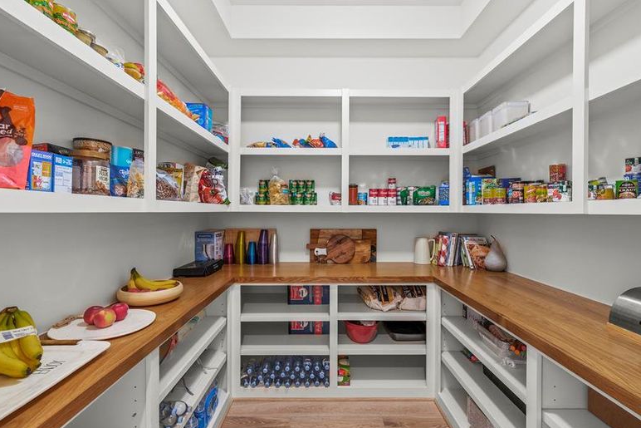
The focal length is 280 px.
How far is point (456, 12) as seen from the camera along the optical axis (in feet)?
6.68

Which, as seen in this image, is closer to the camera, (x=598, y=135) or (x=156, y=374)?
(x=156, y=374)

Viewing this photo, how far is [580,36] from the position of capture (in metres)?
1.16

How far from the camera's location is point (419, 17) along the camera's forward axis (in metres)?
2.05

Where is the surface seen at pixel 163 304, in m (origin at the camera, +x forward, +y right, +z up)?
(1.39, -0.75, -0.43)

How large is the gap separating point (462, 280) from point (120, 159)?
1937 mm

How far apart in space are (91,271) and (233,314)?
2.93 ft

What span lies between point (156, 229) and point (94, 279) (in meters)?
0.51

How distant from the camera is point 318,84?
7.91 feet

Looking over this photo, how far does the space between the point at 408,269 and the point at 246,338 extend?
1.31 m

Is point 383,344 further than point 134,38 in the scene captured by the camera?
Yes

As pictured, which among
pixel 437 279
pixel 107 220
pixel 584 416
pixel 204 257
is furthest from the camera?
pixel 204 257

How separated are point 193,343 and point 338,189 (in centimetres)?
156

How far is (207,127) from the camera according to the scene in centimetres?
182

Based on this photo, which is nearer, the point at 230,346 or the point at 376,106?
the point at 230,346

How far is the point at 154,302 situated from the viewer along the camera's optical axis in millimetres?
1349

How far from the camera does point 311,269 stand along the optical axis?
2.14m

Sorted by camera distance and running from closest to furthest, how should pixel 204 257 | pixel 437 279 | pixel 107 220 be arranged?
pixel 107 220 → pixel 437 279 → pixel 204 257

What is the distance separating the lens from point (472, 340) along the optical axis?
1.57 m

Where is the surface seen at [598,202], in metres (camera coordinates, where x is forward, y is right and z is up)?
(1.10, 1.09, 0.05)

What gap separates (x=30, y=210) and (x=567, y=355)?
1.56 metres

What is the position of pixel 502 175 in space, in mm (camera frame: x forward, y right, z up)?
(2107, 1366, 287)

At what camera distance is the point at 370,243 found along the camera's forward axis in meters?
2.44
